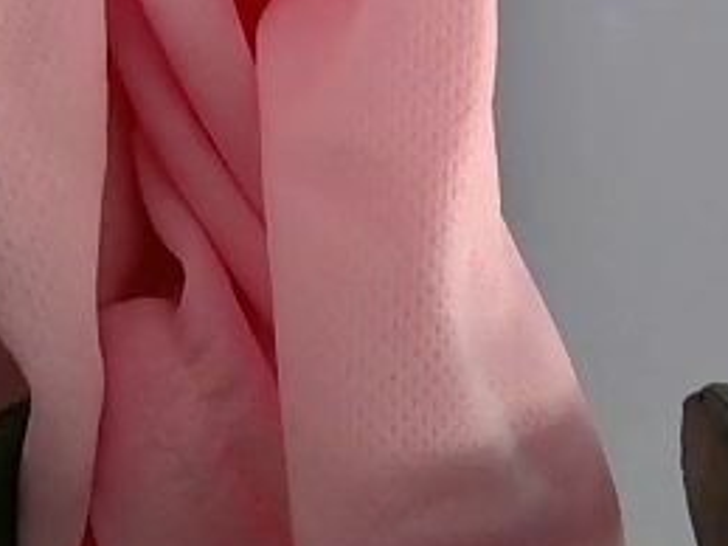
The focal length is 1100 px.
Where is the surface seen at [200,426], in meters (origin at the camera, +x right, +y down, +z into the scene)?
(-0.018, 0.017, 0.125)

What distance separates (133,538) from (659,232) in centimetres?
63.1

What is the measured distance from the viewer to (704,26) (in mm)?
676

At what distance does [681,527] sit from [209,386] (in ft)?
2.290

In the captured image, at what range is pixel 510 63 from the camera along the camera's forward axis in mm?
707

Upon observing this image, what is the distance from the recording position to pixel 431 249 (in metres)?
0.109

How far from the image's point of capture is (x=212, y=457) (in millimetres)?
125

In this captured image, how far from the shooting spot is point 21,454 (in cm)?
12.9

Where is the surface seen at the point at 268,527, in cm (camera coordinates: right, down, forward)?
(-1.1, 2.9, 12.6)

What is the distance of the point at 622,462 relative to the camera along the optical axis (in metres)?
0.758

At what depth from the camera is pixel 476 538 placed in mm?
110

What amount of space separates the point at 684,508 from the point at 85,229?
70.8 cm

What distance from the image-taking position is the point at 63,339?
4.57 inches

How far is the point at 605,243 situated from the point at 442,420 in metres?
0.632

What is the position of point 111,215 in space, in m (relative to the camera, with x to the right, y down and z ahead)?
(-0.030, -0.007, 0.133)

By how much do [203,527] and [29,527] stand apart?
1.9cm

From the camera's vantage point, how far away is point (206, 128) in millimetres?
130

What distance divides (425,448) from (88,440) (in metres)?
0.037
